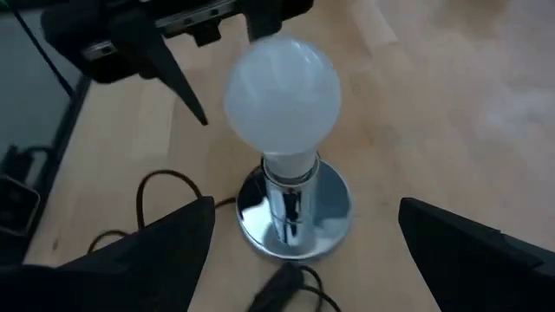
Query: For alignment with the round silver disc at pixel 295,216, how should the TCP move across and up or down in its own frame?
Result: 0.1 inches to the right / 2.4 inches down
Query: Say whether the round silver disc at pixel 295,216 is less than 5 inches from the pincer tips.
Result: Yes
